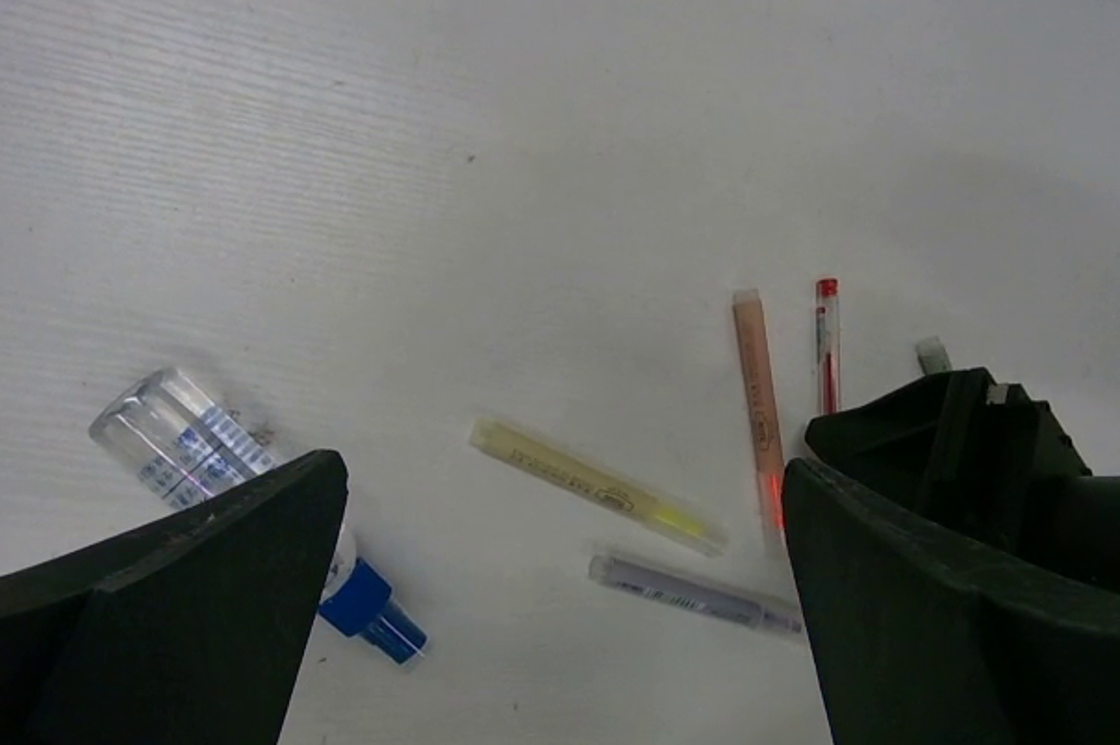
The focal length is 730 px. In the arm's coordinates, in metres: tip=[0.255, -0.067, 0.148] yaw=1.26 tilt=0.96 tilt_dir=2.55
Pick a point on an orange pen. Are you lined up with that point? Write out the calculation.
Orange pen: at (748, 304)
Where the gripper would land if lowered straight down: (441, 437)
Error right in the image ≈ 0.131 m
Error up in the image ≈ 0.057 m
Image right, in the arm's axes = (cos(yaw), sin(yaw)) = (cos(1.26), sin(1.26)) = (0.306, 0.952)
Image up, in the arm's axes = (-sin(yaw), cos(yaw)) = (-0.952, 0.306)
Move = error right * image right + error up * image up = 0.131 * (0.306, 0.952) + 0.057 * (-0.952, 0.306) = (-0.014, 0.142) m
Target = tip + move = (0.255, -0.067) + (-0.014, 0.142) = (0.241, 0.075) m
Length of the move = sqrt((-0.014)^2 + 0.142^2) = 0.143 m
Lined up (within 0.02 m)? 0.143 >= 0.02, so no
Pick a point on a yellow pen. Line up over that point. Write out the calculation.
Yellow pen: at (501, 440)
Where the gripper would land if lowered straight down: (441, 437)
Error right in the image ≈ 0.022 m
Error up in the image ≈ -0.001 m
Image right, in the arm's axes = (cos(yaw), sin(yaw)) = (cos(1.26), sin(1.26)) = (0.306, 0.952)
Image up, in the arm's axes = (-sin(yaw), cos(yaw)) = (-0.952, 0.306)
Move = error right * image right + error up * image up = 0.022 * (0.306, 0.952) + (-0.001) * (-0.952, 0.306) = (0.008, 0.021) m
Target = tip + move = (0.255, -0.067) + (0.008, 0.021) = (0.263, -0.046) m
Length of the move = sqrt(0.008^2 + 0.021^2) = 0.022 m
Lined up already (within 0.02 m)? 0.022 >= 0.02, so no
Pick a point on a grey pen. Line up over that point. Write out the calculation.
Grey pen: at (764, 614)
Where the gripper would land if lowered straight down: (441, 437)
Error right in the image ≈ 0.142 m
Error up in the image ≈ -0.079 m
Image right, in the arm's axes = (cos(yaw), sin(yaw)) = (cos(1.26), sin(1.26)) = (0.306, 0.952)
Image up, in the arm's axes = (-sin(yaw), cos(yaw)) = (-0.952, 0.306)
Move = error right * image right + error up * image up = 0.142 * (0.306, 0.952) + (-0.079) * (-0.952, 0.306) = (0.119, 0.111) m
Target = tip + move = (0.255, -0.067) + (0.119, 0.111) = (0.374, 0.044) m
Length of the move = sqrt(0.119^2 + 0.111^2) = 0.163 m
Lined up already (within 0.02 m)? 0.163 >= 0.02, so no
